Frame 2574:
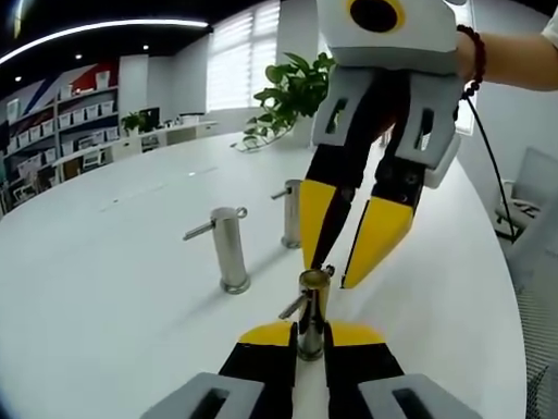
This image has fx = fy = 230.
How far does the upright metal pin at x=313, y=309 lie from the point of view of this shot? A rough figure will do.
102 millimetres
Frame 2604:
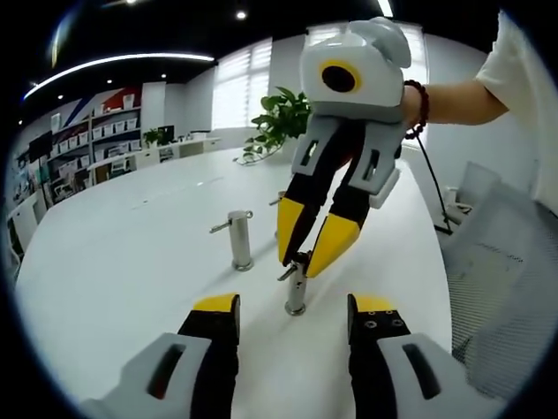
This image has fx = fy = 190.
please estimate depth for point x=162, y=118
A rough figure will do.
3919 millimetres
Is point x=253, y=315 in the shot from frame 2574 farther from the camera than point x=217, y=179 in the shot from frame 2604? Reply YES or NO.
NO
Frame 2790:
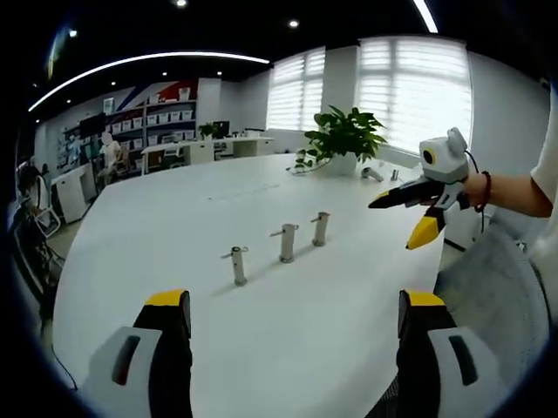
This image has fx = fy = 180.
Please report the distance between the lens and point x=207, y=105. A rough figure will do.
4165 millimetres
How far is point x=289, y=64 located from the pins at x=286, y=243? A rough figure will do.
4313 millimetres
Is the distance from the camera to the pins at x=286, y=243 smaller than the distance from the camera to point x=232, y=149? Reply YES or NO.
YES
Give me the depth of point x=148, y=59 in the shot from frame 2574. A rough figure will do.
3744 millimetres
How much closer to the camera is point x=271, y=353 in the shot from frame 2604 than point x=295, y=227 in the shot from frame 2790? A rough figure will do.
179 millimetres
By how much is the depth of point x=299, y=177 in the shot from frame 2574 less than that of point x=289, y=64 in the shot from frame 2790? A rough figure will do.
2624 millimetres
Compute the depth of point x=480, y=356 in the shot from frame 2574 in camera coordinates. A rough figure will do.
85 millimetres
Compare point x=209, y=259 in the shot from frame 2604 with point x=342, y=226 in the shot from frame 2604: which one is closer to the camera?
point x=342, y=226 in the shot from frame 2604
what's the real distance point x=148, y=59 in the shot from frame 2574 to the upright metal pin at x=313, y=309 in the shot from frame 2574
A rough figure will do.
5870 millimetres
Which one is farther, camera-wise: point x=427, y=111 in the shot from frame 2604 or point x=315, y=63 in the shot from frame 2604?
point x=427, y=111 in the shot from frame 2604
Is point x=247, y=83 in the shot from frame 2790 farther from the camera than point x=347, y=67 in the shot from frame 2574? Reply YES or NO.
YES
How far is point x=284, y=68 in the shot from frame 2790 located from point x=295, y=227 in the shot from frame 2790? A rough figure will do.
4413 millimetres
